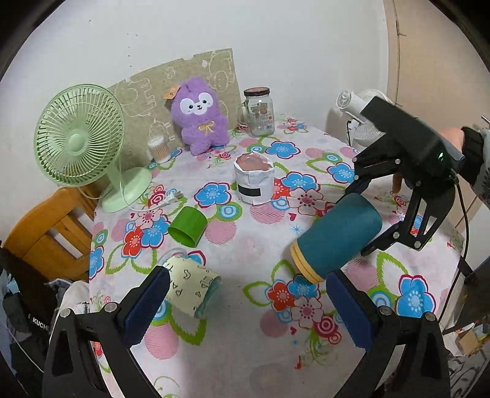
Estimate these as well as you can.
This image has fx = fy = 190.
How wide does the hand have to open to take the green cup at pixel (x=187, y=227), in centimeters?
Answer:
Close to 5.0cm.
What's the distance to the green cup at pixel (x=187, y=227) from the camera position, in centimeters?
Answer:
Estimated at 27.1cm.
